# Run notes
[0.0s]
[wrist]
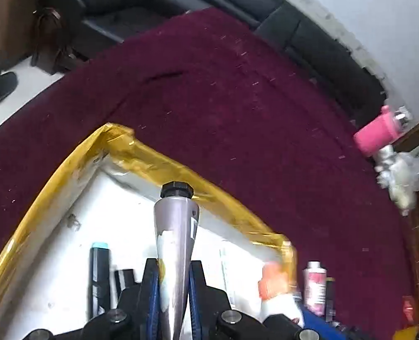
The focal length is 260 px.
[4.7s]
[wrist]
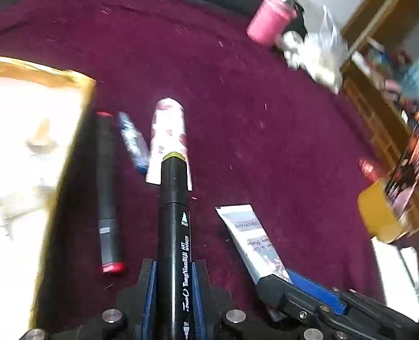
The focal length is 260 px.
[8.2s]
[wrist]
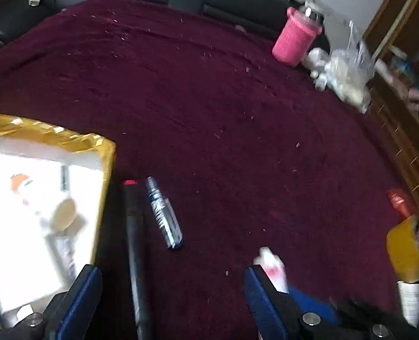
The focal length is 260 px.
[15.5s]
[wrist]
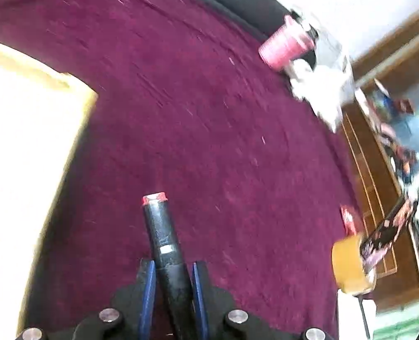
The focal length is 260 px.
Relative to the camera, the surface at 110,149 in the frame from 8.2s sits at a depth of 188 mm.
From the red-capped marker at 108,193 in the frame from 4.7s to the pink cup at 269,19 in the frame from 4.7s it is 631 mm.
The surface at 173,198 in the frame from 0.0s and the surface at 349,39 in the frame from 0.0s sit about 1816 mm from each other.
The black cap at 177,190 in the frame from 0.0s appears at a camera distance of 115 mm.
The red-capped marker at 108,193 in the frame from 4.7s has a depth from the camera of 172 mm.
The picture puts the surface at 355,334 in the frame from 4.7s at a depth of 104 mm.
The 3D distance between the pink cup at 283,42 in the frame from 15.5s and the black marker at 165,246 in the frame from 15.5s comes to 630 mm.
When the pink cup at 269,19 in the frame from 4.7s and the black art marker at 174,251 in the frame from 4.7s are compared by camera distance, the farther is the pink cup.
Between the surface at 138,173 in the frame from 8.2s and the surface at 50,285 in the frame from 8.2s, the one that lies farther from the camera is the surface at 138,173 in the frame from 8.2s.
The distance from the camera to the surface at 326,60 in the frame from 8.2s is 609 mm.
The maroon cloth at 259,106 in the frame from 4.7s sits 386 mm from the camera.
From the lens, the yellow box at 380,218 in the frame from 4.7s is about 334 mm away.
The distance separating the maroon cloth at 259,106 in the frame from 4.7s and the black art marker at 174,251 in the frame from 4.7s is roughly 322 mm.
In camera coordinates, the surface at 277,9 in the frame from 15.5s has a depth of 1371 mm.
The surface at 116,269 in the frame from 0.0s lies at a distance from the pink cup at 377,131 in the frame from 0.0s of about 693 mm.
